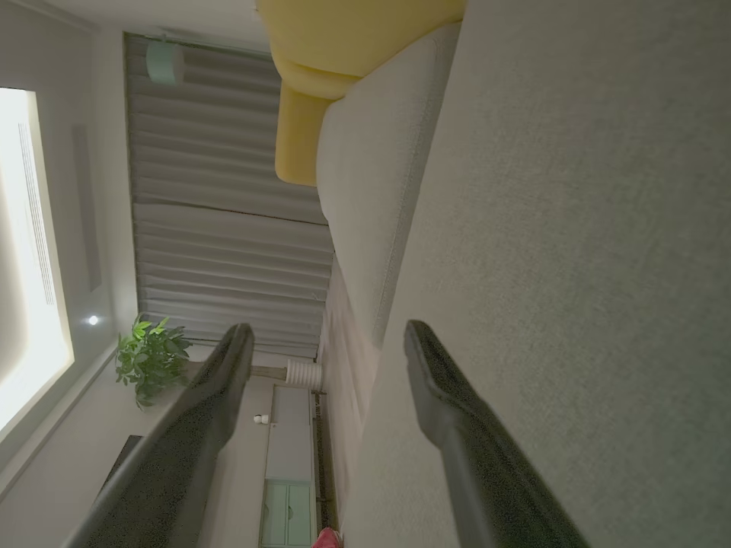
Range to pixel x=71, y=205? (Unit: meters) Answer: 3.02
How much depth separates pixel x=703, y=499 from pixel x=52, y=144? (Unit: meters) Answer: 2.59
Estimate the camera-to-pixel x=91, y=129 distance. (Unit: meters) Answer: 3.21
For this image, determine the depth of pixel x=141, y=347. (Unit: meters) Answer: 3.25
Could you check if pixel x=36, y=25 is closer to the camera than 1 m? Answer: Nope
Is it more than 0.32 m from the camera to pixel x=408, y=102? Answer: Yep
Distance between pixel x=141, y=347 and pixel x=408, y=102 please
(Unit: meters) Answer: 3.54
